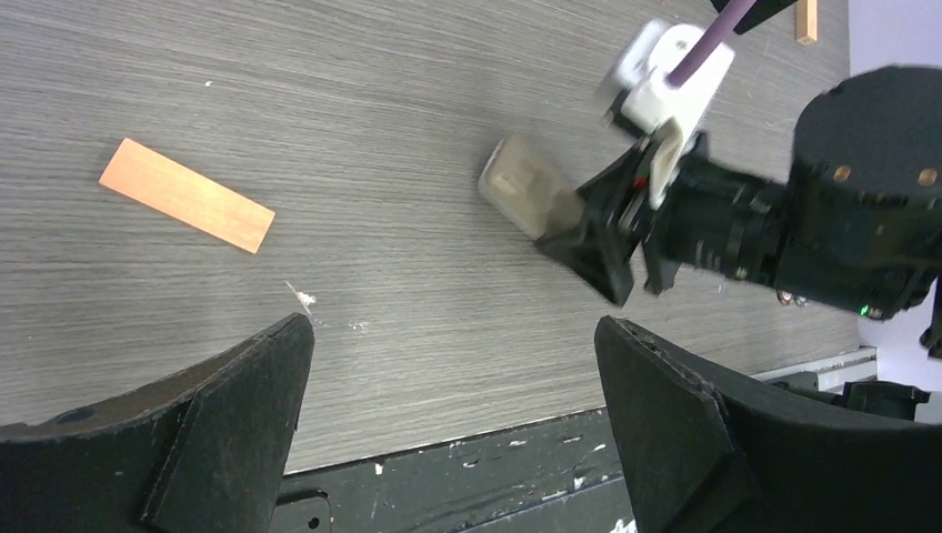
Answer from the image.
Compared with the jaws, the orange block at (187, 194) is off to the left.
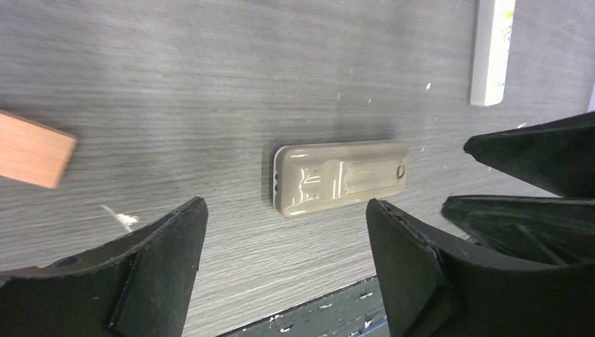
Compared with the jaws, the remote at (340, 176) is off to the right.
